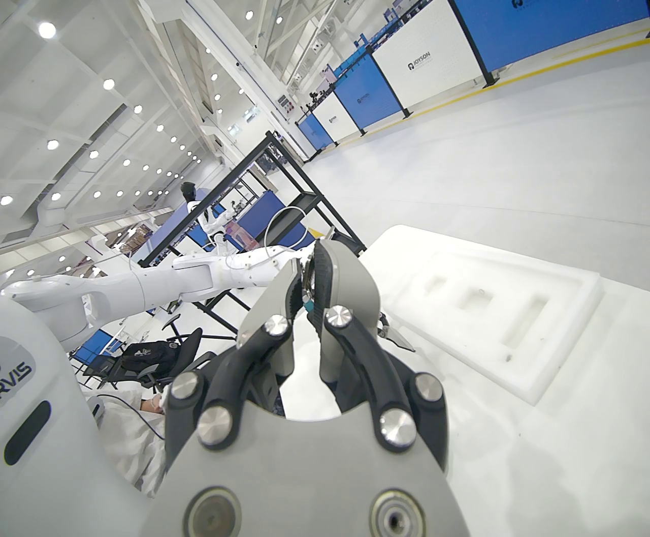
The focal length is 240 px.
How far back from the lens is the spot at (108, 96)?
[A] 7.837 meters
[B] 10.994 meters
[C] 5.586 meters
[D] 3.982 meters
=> D
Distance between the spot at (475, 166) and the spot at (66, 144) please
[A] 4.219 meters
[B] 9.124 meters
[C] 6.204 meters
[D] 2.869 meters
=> C
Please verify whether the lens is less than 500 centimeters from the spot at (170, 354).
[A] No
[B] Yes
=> B
